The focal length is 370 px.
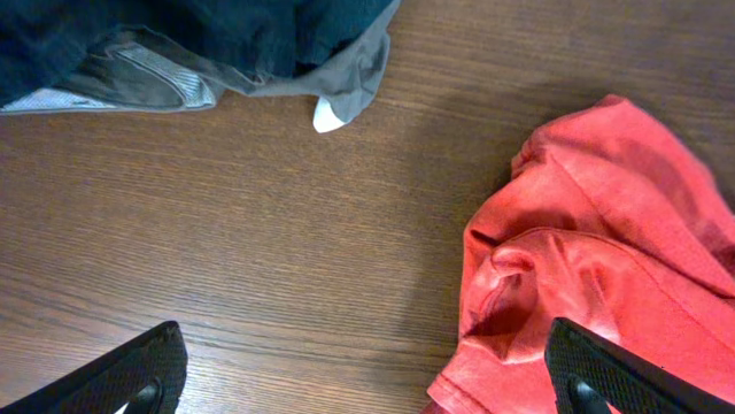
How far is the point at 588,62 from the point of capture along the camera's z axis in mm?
219

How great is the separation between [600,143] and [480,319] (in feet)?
0.378

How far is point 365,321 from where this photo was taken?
0.234 metres

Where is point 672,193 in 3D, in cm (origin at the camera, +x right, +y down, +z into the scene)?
(16.7, -0.8, 20.3)

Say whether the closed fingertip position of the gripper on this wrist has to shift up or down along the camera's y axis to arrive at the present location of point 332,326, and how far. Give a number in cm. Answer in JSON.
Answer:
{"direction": "down", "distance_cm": 4.1}

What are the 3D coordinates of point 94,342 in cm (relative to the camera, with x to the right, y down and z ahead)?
(-18.0, 8.8, 24.2)

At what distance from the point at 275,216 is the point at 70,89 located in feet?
0.444

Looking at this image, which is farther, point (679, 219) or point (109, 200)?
point (109, 200)

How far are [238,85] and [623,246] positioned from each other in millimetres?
213

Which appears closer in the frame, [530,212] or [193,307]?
[530,212]

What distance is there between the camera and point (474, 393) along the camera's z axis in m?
0.196

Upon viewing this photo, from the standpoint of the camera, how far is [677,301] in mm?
185

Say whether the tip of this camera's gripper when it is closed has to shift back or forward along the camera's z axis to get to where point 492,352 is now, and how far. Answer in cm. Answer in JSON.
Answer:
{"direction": "forward", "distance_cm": 8.4}

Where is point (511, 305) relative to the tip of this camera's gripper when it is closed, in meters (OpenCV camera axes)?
(0.075, 0.017, 0.098)

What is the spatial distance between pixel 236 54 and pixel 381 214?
0.385 feet

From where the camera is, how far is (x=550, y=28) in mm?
219

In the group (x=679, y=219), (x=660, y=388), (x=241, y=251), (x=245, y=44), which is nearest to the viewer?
(x=660, y=388)

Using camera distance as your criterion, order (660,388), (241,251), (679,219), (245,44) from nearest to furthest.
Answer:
(660,388) → (245,44) → (679,219) → (241,251)

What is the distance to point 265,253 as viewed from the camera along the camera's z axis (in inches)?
9.20

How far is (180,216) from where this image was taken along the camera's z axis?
0.235m

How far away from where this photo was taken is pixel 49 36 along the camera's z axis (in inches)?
6.94

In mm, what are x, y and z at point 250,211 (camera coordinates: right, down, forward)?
(-73, 2, 232)

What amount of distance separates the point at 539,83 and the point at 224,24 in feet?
0.574

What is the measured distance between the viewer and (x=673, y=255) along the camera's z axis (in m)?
0.190

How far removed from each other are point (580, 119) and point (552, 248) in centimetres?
8.0

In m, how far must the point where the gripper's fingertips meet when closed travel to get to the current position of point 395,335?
0.147
